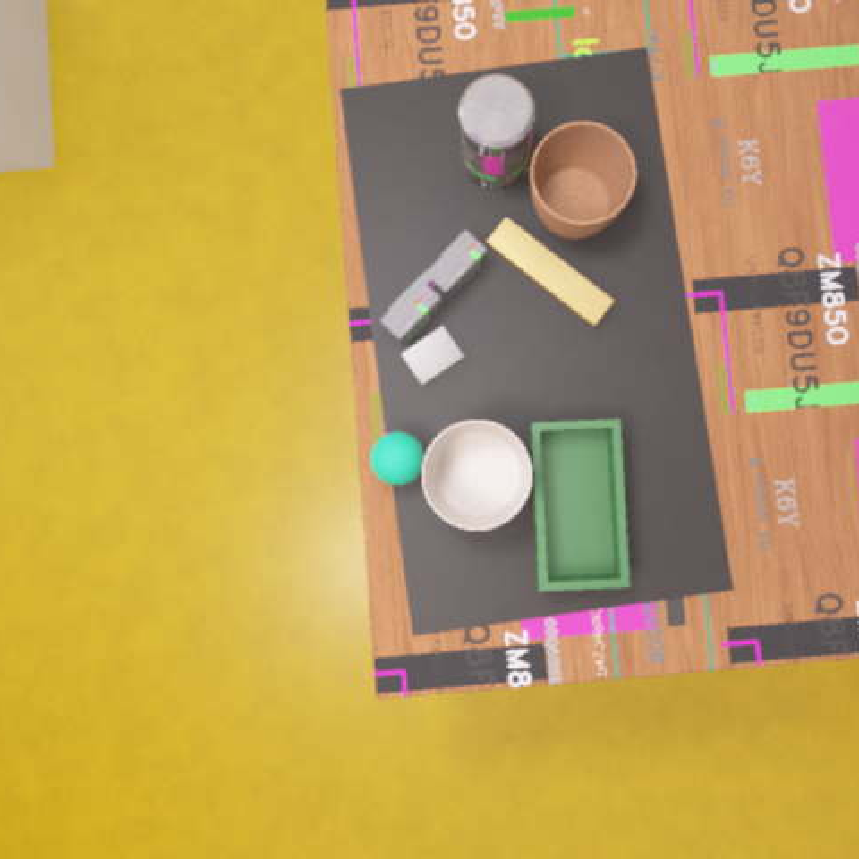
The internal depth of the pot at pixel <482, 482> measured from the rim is 3.1 inches.
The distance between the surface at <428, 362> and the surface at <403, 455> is 4.6 inches.
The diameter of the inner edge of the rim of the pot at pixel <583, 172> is 4.0 inches.
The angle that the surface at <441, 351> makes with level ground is 0 degrees.
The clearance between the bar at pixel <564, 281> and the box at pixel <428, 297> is 0.5 inches.
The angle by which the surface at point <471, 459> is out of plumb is 90 degrees.
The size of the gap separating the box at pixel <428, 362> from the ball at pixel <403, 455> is 2.3 inches.
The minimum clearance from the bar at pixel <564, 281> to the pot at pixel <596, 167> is 0.7 inches.
